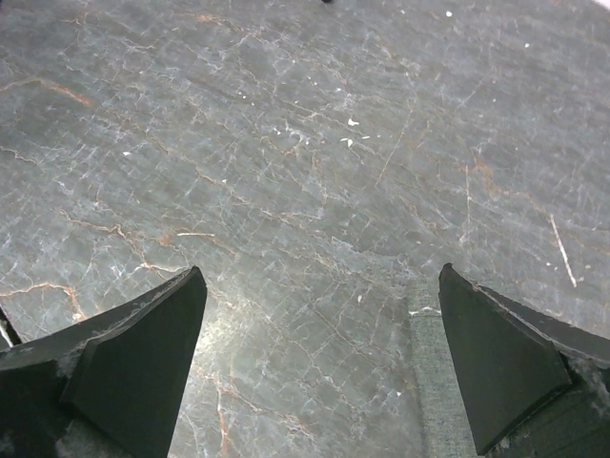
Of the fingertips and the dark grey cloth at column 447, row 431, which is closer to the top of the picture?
The fingertips
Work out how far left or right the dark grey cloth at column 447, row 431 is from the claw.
Right: 8.7 cm
